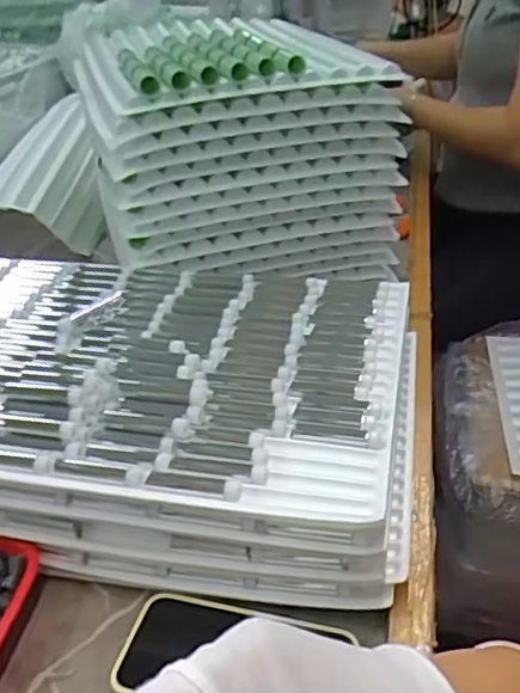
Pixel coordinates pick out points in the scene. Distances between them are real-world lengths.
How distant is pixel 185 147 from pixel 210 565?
0.413 meters

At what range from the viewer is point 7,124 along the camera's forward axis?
1182mm

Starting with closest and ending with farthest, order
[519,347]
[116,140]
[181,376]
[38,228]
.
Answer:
[181,376]
[116,140]
[38,228]
[519,347]

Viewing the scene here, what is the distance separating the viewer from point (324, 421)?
0.481 metres

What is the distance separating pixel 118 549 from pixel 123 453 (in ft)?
0.227

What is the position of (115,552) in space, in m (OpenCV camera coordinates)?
(-0.101, 0.144, 0.468)

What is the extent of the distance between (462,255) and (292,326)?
1.903 ft

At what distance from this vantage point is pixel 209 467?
44.5 centimetres

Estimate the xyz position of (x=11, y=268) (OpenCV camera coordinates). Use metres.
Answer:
(-0.260, -0.081, 0.715)

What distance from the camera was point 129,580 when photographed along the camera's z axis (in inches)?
18.93

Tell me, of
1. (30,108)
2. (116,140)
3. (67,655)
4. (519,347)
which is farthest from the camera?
(30,108)

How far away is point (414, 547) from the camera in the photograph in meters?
0.483

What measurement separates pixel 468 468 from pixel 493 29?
686mm

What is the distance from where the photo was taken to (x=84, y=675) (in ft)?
1.430

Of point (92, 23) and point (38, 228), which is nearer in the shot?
point (38, 228)

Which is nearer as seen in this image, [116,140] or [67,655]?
[67,655]

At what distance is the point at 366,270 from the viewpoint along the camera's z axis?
82.1 cm

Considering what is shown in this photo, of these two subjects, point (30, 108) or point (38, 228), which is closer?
point (38, 228)

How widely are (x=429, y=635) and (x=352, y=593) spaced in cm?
5.6

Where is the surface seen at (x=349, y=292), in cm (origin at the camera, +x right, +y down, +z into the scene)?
(8.7, -5.3, 65.4)

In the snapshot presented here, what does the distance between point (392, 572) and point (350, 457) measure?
0.083 m

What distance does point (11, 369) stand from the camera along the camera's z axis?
1.802 ft

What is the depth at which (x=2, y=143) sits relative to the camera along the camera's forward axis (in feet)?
3.899
